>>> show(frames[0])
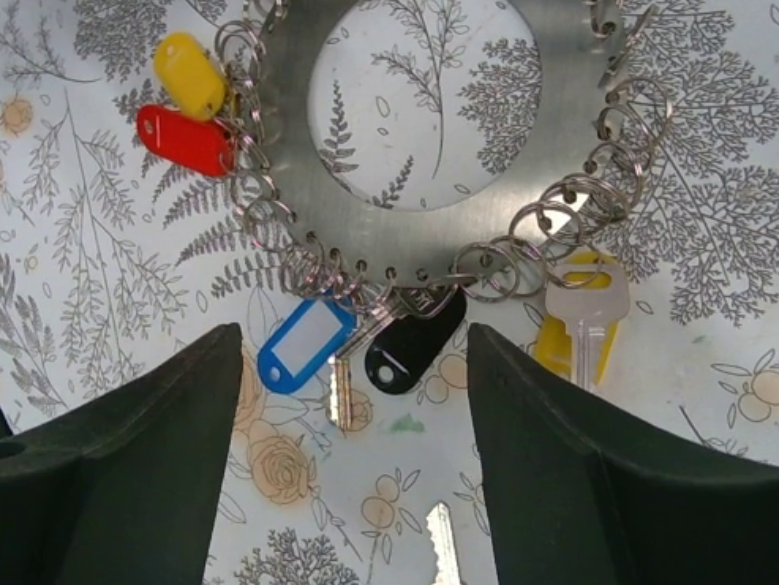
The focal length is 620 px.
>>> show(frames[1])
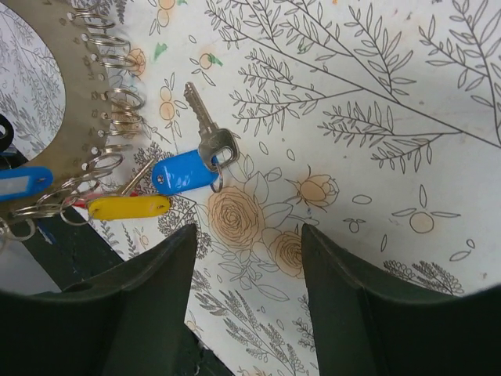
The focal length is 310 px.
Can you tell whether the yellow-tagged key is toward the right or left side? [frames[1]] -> left
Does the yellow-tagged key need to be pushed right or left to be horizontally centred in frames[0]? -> right
